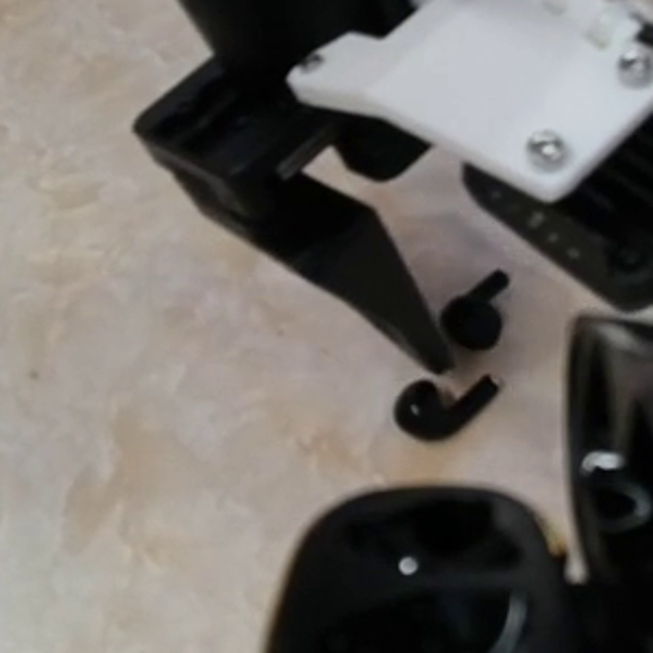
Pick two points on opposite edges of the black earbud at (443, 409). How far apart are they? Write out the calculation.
True size ~ 2.5 cm
Edge pixels: (394, 413), (483, 407)
Size in pixels = sqrt((483 - 394)**2 + (413 - 407)**2) = 89 px
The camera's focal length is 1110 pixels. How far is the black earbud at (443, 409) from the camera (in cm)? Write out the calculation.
Distance from the camera = focal length * true size / size in pixels = 1110 * 2.5 / 89 = 31.2 cm
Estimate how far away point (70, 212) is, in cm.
39.5
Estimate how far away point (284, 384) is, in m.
0.328
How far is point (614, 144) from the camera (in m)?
0.199
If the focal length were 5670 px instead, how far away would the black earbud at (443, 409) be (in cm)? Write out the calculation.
Distance from the camera = focal length * true size / size in pixels = 5670 * 2.5 / 89 = 159.3 cm
